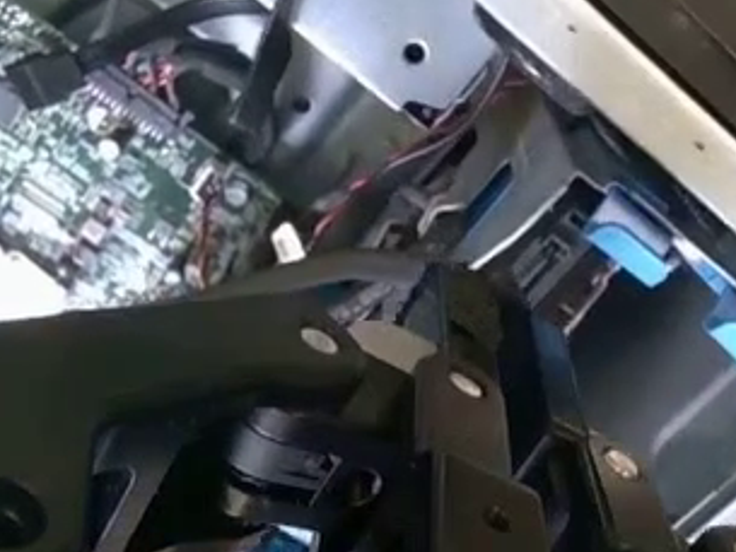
When the point at 529,372 and the point at 242,32 are compared by distance to the camera, the closer is the point at 529,372.
The camera is separated from the point at 203,210 by 0.32 m.
The z-distance from the camera to the point at 73,410 is 0.08 m.
The camera sees the point at 298,488 at a depth of 0.11 m.
The z-distance from the camera to the point at 18,413 is 0.08 m.
From the lens, the point at 684,242 is about 0.18 m away.
